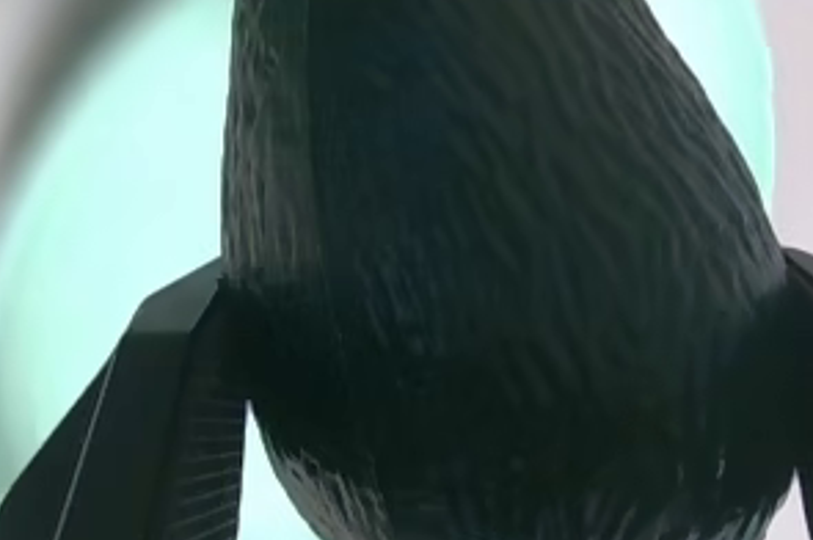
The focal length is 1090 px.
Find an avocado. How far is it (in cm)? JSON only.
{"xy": [500, 249], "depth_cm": 8.7}
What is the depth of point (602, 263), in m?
0.09
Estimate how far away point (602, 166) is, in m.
0.09
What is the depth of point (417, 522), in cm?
9.2
